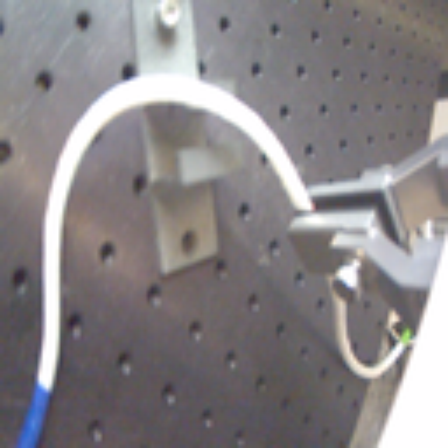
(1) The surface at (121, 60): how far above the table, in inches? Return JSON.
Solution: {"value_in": 0.0}
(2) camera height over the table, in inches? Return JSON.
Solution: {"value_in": 5.5}
